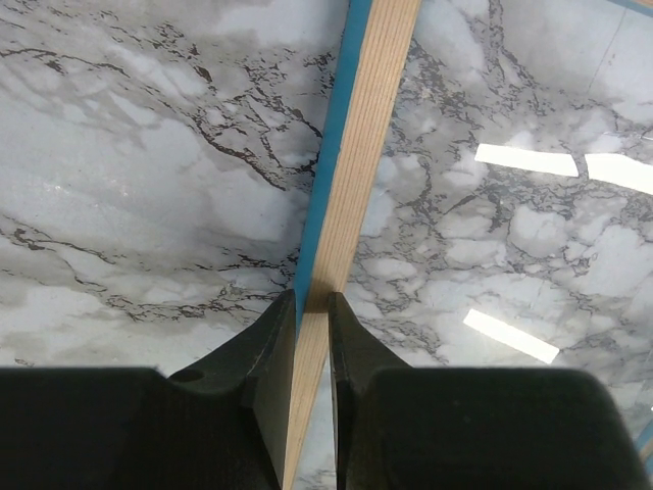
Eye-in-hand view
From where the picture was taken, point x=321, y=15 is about 124 mm away.
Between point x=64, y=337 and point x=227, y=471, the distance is 124 mm.
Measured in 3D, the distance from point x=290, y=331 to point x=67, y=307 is 88 mm.
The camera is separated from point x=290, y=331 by 122 mm.
